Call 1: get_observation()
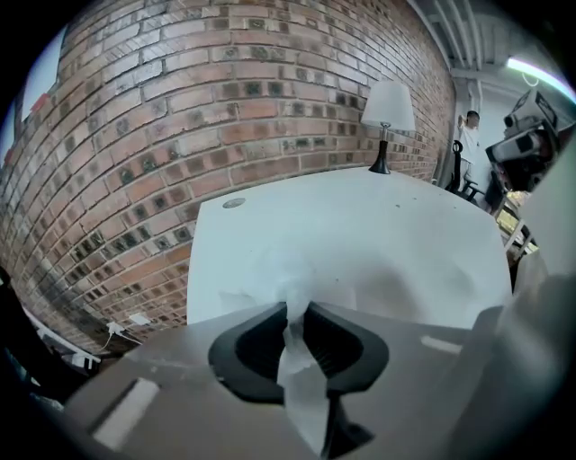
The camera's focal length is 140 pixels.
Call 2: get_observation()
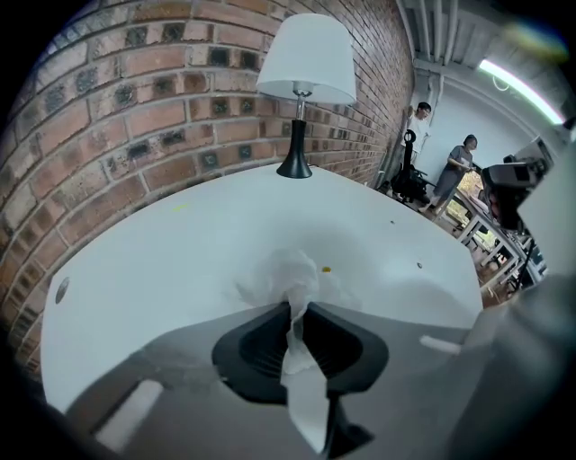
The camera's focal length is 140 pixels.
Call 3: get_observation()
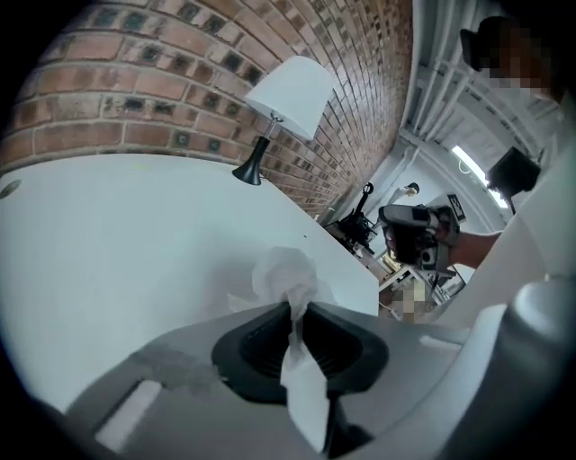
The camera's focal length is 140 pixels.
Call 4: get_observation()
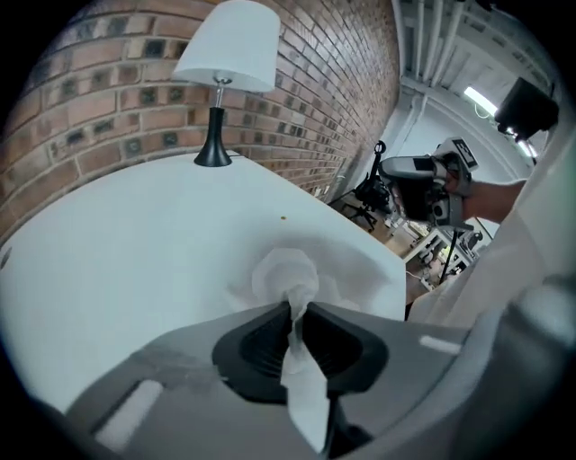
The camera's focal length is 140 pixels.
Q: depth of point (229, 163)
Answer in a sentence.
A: The depth is 31.3 cm.
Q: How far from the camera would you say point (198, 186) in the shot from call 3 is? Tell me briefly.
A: 23.7 cm.
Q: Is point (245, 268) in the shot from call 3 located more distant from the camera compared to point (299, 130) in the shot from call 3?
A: No.
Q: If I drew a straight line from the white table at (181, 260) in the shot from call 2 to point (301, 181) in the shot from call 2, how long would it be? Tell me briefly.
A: Around 28.8 cm.
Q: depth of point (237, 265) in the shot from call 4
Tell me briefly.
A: 13.4 cm from the camera.
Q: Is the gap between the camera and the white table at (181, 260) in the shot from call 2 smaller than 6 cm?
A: No.
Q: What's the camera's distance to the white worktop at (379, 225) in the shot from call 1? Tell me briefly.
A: 20.5 cm or so.
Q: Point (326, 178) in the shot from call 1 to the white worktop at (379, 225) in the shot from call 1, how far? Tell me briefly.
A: Straight line: 28.2 cm.
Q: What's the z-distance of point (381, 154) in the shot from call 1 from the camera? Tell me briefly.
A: About 46.0 cm from the camera.
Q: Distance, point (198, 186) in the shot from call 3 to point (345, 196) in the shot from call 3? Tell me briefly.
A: Around 217.3 cm.
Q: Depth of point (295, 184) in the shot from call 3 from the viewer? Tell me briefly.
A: Maybe 84.4 cm.
